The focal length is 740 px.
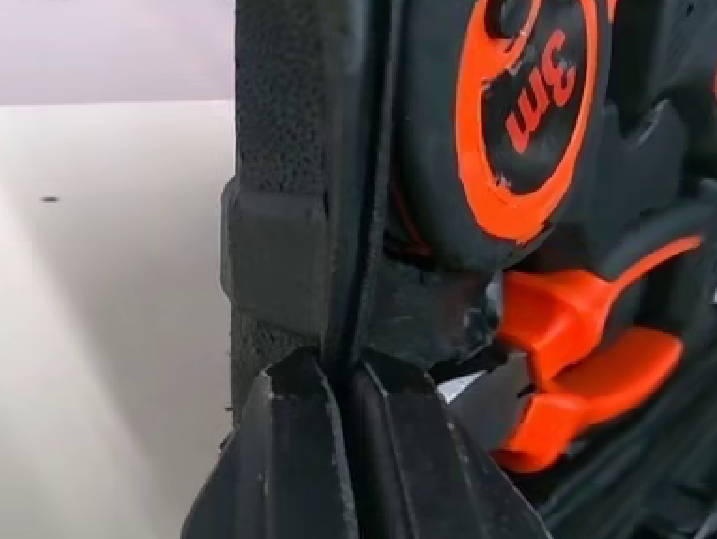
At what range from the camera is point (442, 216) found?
10.1 centimetres

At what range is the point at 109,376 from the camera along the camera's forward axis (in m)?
0.172

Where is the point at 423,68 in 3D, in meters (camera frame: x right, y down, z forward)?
(0.007, -0.023, 0.089)

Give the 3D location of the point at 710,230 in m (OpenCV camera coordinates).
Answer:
(0.093, -0.010, 0.209)

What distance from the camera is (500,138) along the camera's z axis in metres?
0.110

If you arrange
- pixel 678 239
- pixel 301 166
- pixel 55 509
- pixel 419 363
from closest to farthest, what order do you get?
pixel 301 166, pixel 419 363, pixel 55 509, pixel 678 239

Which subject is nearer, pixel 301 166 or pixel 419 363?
pixel 301 166

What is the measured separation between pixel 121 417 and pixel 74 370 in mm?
17

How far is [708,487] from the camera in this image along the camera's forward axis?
0.208m

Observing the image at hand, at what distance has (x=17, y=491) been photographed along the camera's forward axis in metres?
0.140

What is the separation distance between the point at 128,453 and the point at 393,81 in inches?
4.36

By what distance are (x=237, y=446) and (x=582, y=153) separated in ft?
0.286

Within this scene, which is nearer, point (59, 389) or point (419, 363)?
point (419, 363)

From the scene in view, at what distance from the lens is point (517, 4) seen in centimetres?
10.4

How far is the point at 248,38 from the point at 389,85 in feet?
0.067

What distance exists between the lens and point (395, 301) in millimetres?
105

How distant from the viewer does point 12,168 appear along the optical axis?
0.218 m

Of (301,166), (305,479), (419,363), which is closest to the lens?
(305,479)

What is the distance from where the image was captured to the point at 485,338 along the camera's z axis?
13.3cm

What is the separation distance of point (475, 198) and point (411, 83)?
0.081ft

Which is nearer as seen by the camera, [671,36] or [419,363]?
[419,363]

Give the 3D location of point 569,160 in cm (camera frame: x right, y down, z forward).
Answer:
(3.5, -1.8, 13.0)

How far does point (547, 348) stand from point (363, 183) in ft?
0.244
